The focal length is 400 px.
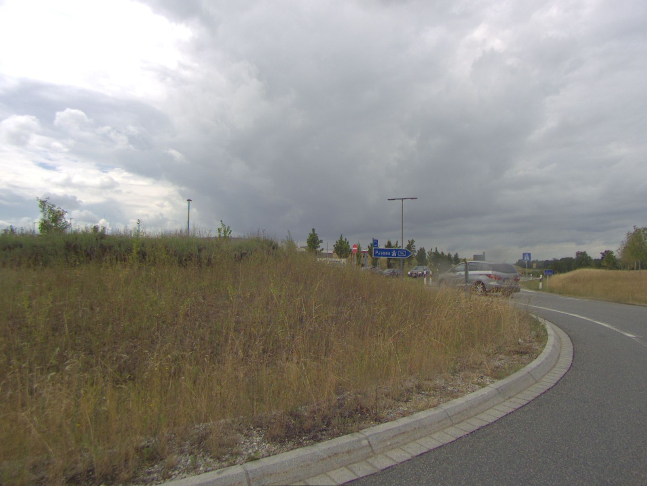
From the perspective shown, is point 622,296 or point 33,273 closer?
point 33,273

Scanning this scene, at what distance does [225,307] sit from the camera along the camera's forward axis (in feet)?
19.9

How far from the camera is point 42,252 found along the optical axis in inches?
321

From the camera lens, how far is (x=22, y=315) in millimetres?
5198

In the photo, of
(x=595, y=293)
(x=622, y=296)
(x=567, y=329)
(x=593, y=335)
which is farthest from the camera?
(x=595, y=293)

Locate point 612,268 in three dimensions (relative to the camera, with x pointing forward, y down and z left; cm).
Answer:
(3969, 239, -2797)

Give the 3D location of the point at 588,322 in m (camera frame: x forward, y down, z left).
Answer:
(9.53, 1.79, -6.16)

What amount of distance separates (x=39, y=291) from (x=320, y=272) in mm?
6152

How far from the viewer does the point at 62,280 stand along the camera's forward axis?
588 centimetres

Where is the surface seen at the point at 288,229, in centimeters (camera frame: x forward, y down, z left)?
(5792, -191, 517)

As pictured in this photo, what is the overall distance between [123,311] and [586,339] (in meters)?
7.92

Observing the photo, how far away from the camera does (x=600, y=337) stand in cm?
777

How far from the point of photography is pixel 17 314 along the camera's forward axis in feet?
17.2

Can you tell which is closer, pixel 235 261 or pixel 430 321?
pixel 430 321

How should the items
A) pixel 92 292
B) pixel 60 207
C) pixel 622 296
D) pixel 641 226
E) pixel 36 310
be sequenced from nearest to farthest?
pixel 36 310 → pixel 92 292 → pixel 60 207 → pixel 622 296 → pixel 641 226

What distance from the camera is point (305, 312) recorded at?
6.68m

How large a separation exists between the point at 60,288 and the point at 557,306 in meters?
13.6

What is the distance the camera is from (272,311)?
681cm

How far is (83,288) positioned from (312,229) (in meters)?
55.3

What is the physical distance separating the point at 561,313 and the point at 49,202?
15.0m

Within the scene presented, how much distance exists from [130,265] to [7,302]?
277 cm

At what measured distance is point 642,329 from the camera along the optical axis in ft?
29.4
